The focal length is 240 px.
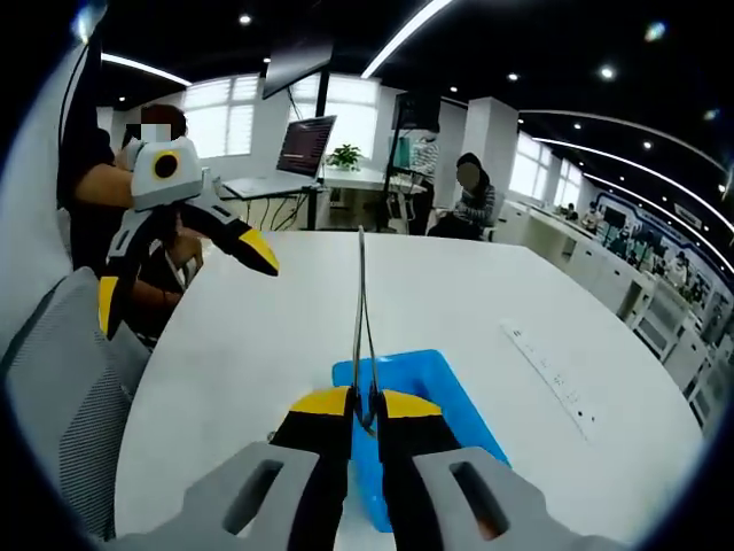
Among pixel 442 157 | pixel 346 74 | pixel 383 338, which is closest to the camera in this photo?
pixel 383 338

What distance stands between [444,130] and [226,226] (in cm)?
494.1

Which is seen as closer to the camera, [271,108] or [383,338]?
[383,338]

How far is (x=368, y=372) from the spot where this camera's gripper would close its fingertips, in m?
0.117

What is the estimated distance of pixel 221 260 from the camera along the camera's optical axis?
477mm

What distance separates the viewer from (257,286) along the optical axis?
1.352 feet

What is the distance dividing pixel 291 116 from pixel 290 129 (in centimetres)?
351.9

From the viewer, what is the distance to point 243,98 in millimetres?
2996

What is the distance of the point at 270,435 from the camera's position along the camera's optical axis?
190 mm

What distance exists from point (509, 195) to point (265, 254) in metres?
5.436

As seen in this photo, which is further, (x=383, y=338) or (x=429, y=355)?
(x=383, y=338)

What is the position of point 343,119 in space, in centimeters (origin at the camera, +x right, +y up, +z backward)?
(-44.9, 283.1, -360.5)

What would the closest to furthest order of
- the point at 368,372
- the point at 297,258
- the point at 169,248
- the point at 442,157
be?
the point at 368,372 → the point at 297,258 → the point at 169,248 → the point at 442,157

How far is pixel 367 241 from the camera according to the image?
67.9 centimetres

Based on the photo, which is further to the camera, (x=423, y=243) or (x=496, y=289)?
(x=423, y=243)

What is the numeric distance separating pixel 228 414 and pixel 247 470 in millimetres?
211

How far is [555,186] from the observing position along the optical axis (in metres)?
4.475

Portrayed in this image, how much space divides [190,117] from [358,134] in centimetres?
334.1

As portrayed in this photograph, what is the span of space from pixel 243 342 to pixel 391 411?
27.4cm

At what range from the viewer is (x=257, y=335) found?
0.308 m

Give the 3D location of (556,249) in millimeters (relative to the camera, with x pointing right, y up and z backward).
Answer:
(2736, 441, -2734)

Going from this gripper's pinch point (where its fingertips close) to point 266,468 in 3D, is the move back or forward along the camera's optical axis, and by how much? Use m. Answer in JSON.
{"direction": "back", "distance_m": 0.078}

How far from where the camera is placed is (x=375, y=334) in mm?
351

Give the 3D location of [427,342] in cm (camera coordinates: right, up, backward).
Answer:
(8.7, -9.4, -34.7)

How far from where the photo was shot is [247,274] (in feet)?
1.442

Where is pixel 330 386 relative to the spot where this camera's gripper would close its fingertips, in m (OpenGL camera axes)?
(-0.048, -0.061, -0.134)

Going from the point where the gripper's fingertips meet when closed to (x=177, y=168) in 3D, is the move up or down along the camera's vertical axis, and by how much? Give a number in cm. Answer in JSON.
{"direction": "up", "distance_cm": 16.3}
